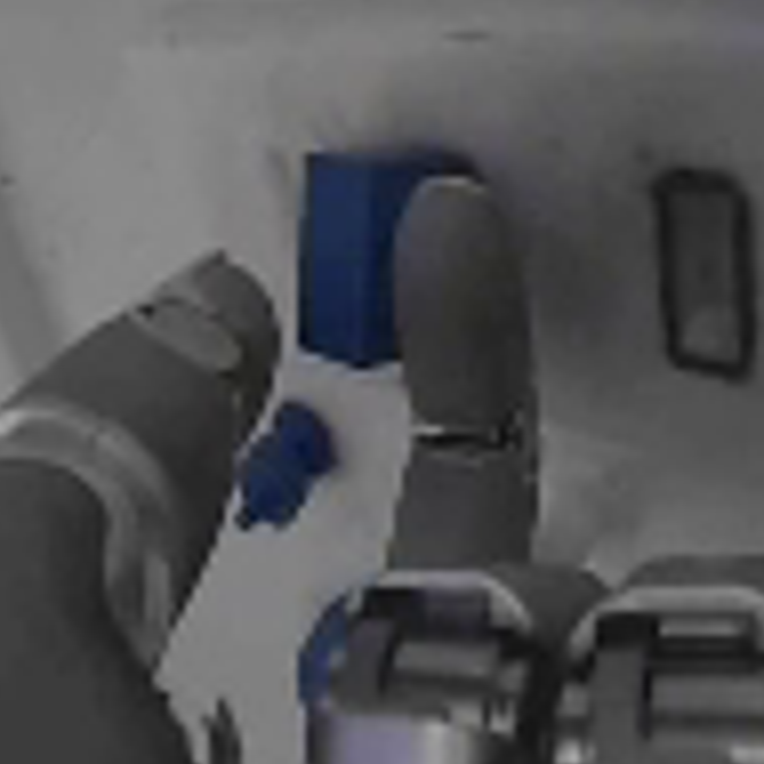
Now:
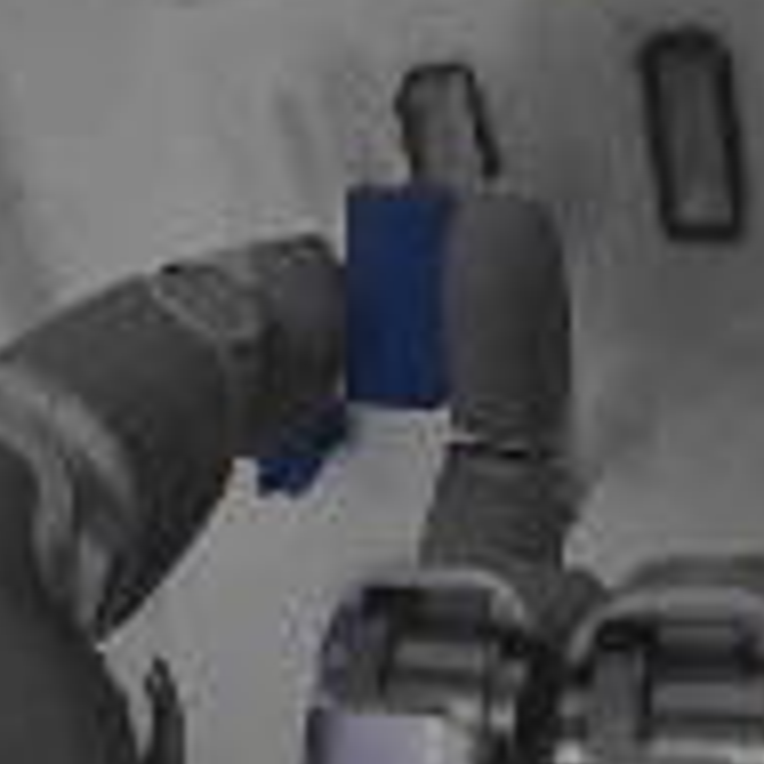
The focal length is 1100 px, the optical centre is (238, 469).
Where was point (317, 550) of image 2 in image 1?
[309, 554]
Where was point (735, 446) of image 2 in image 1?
[728, 547]
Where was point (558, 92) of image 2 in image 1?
[565, 200]
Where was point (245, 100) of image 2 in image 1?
[236, 148]
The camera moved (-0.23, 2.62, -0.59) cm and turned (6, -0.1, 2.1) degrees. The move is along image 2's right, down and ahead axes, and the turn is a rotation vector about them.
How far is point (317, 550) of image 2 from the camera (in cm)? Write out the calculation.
Match in image 1: (309, 554)
Lens distortion: too large to triangulate
Depth by eye ≈ 24.4 cm
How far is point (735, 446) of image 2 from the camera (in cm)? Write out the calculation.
Match in image 1: (728, 547)
Lens distortion: too large to triangulate
Depth by eye ≈ 16.2 cm
